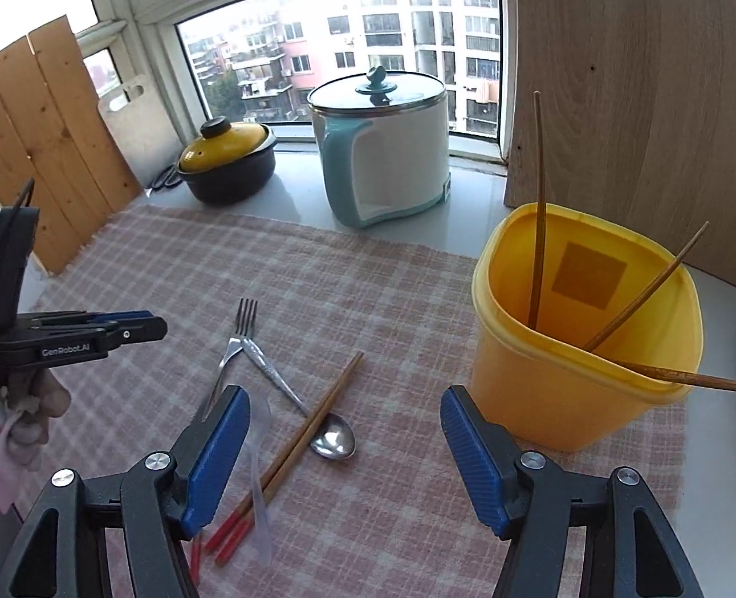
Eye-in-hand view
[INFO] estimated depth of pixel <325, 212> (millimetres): 460
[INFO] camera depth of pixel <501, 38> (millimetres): 366
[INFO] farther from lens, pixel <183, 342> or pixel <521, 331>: pixel <183, 342>
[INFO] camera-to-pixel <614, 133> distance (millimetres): 301
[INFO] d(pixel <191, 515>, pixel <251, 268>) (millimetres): 367
